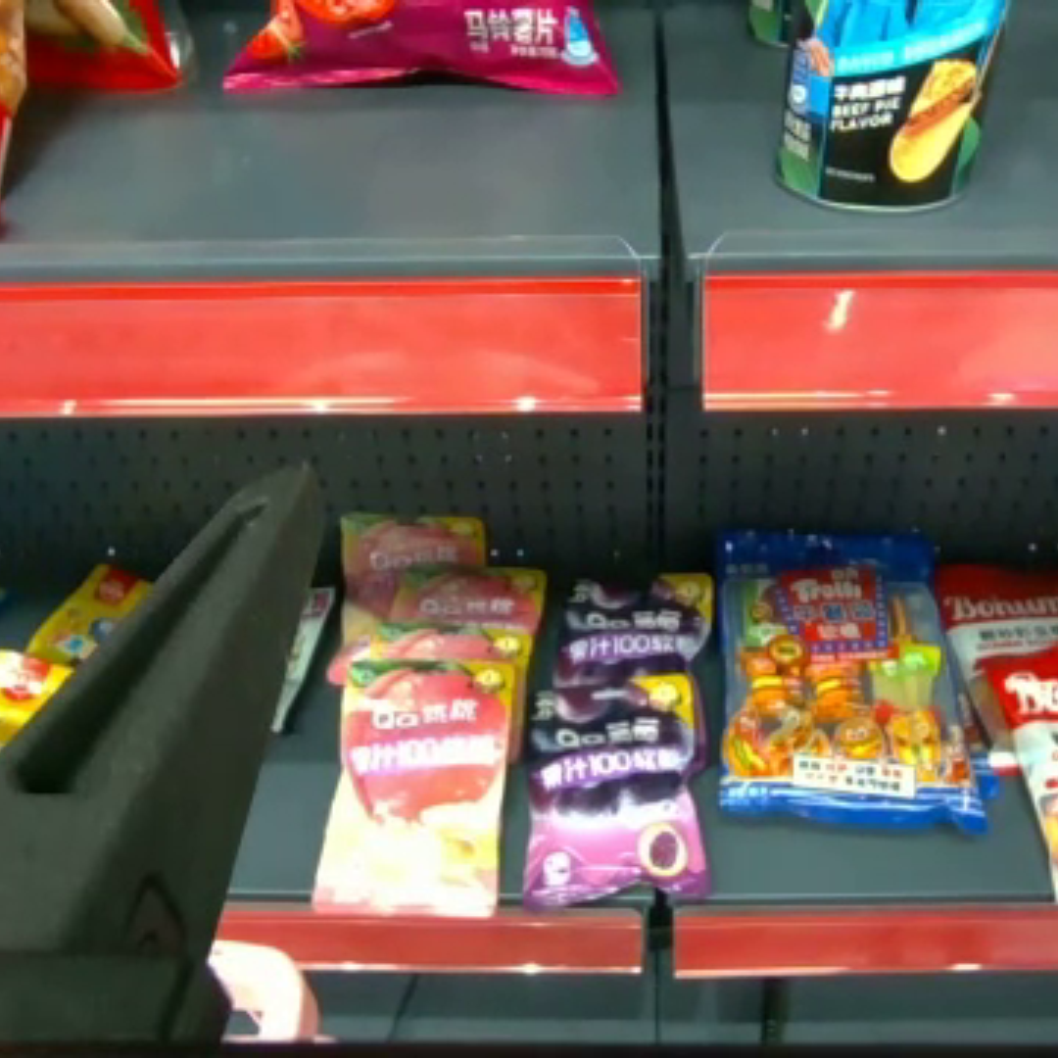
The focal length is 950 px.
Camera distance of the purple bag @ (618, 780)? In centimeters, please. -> I'd say 60.4 cm.
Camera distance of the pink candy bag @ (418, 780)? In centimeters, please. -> I'd say 59.7 cm.
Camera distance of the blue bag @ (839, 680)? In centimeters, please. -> I'd say 63.9 cm.
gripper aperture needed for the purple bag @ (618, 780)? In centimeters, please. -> I'd say 11.7 cm.
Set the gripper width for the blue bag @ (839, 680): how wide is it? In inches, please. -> Approximately 6.1 in.
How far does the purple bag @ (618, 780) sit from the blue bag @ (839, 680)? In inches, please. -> I get 6.4 in.
